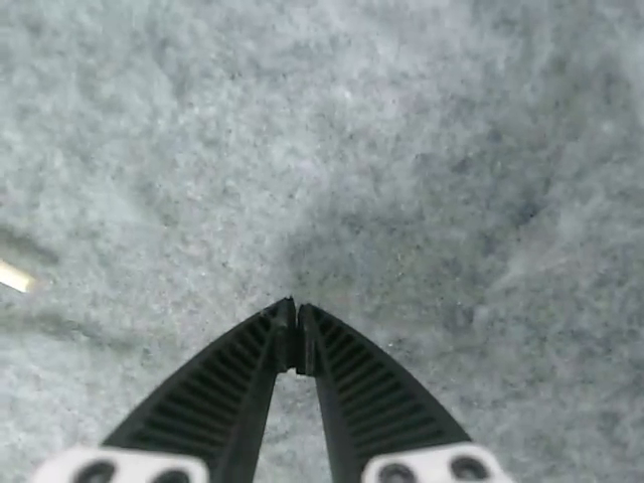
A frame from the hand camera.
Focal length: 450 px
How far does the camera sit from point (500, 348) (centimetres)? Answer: 12.7 cm
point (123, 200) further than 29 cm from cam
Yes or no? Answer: No
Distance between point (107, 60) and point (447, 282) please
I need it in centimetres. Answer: 11.4 cm
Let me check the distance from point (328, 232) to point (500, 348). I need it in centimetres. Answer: 5.8 cm
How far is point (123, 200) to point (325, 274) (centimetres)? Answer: 6.2 cm
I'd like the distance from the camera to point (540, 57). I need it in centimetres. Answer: 12.0 cm
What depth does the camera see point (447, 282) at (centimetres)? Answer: 12.6 cm
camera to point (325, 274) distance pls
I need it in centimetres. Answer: 12.9 cm
